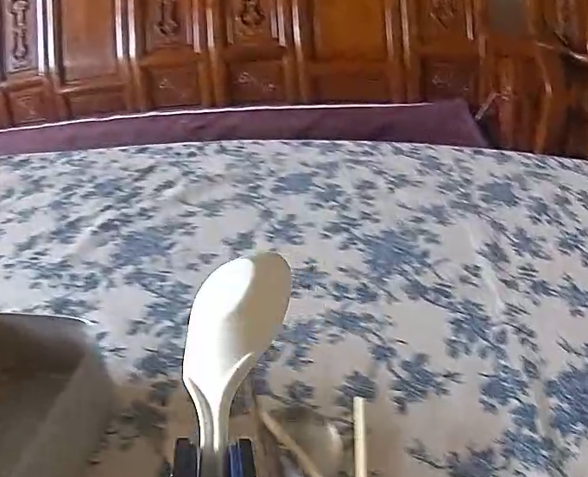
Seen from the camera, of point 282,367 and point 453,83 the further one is point 453,83.
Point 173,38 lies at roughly 1317 millimeters from the camera.
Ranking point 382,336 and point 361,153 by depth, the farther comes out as point 361,153.
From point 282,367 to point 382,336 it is 74 millimeters.
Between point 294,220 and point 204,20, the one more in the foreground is point 294,220.
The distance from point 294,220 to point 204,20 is 979 millimeters.
